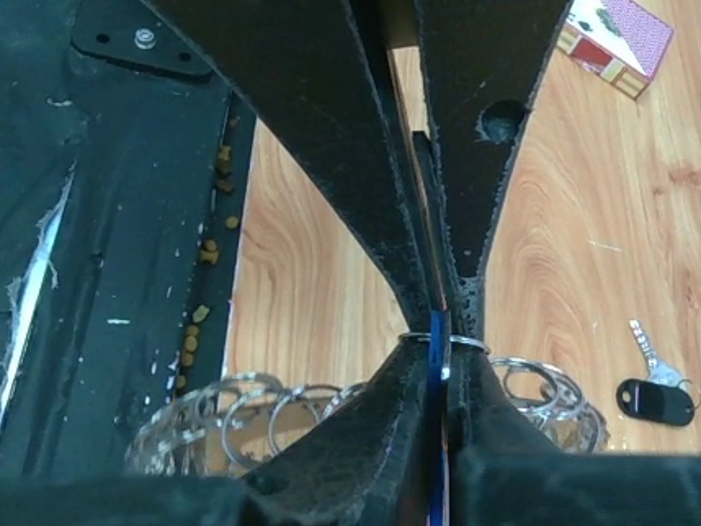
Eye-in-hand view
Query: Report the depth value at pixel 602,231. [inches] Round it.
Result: 16 in
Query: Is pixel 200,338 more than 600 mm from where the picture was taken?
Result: no
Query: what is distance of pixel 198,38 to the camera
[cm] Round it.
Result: 8 cm
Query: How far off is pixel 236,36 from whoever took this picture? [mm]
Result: 83 mm
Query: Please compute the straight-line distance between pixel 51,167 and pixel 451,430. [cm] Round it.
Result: 31 cm
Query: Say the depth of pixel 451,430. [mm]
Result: 96 mm
